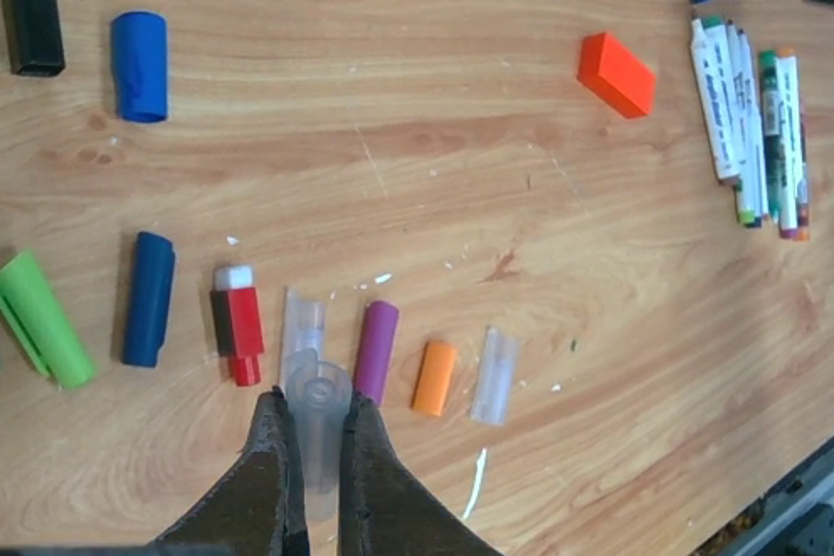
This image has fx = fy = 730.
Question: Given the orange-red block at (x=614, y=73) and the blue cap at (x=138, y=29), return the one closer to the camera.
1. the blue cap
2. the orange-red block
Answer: 1. the blue cap

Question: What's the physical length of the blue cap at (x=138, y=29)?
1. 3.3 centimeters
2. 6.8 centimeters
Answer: 1. 3.3 centimeters

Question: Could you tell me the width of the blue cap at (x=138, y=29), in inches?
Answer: 0.6 inches

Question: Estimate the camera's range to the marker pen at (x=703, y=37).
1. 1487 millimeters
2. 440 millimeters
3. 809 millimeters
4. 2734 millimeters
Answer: 2. 440 millimeters

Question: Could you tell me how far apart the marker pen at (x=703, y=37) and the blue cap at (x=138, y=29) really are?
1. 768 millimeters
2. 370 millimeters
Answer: 2. 370 millimeters

